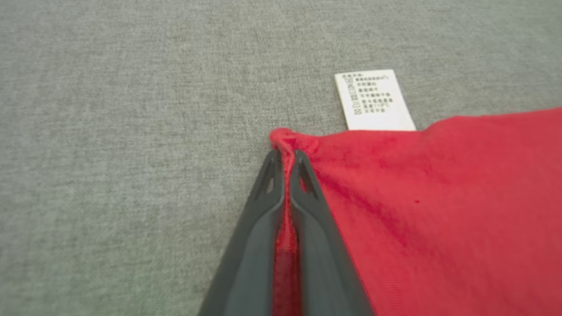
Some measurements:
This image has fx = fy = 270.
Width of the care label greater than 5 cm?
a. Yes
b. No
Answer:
b.
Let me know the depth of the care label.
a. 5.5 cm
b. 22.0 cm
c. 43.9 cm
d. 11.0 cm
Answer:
d.
